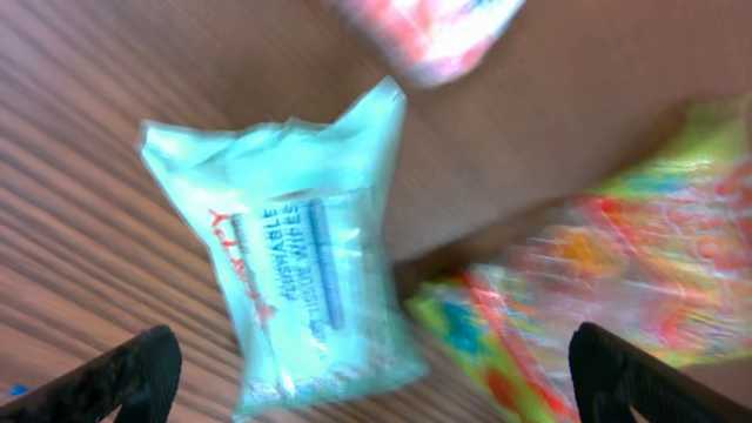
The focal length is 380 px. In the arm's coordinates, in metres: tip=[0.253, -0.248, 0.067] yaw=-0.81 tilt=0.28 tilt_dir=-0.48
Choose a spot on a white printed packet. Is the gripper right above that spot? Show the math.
White printed packet: at (275, 187)
Where the gripper would land: (343, 267)
Offset right in the picture ≈ -0.020 m
Offset up in the picture ≈ 0.028 m
Picture right, in the arm's axes = (cos(yaw), sin(yaw)) = (cos(-0.81), sin(-0.81)) = (0.689, -0.724)
Picture up, in the arm's axes = (-sin(yaw), cos(yaw)) = (0.724, 0.689)
Move = offset right · picture right + offset up · picture up = -0.020 · (0.689, -0.724) + 0.028 · (0.724, 0.689) = (0.006, 0.034) m
New position = tip + move = (0.253, -0.248) + (0.006, 0.034) = (0.259, -0.214) m
Distance to move = √(0.006² + 0.034²) = 0.035 m
Lined up (within 0.02 m)? 0.035 ≥ 0.02, so no
